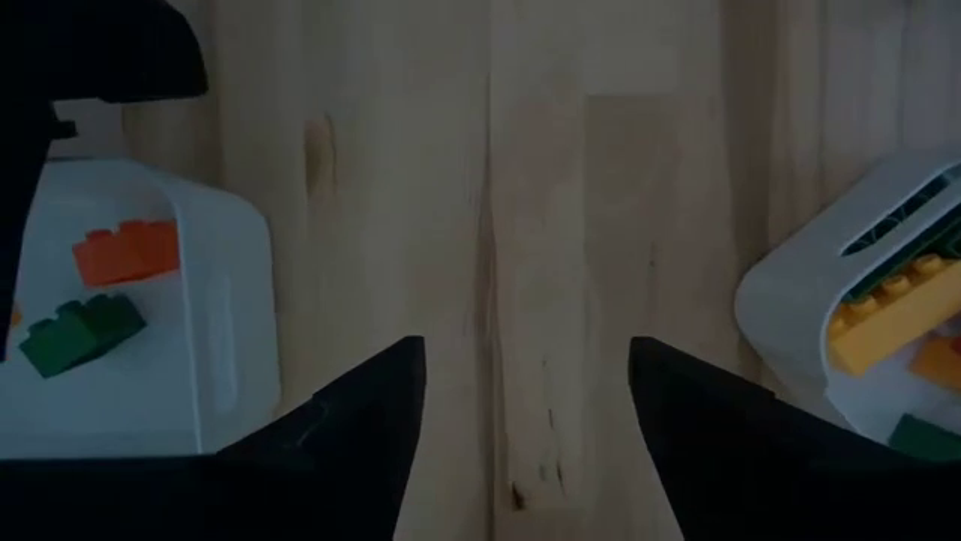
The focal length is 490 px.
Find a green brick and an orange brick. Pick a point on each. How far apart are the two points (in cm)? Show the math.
Green brick: at (83, 334), depth ≈ 21.4 cm
Orange brick: at (129, 251), depth ≈ 21.8 cm
Offset across the image ≈ 4.1 cm
Depth offset = 21.8 − 21.4 = 0.4 cm
Straight-line distance = √(offset across the image² + depth offset²) = √(4.1² + 0.4²) = 4.1 cm
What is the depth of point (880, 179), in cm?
22.0
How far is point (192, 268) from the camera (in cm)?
16.9
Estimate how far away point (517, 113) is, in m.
0.238
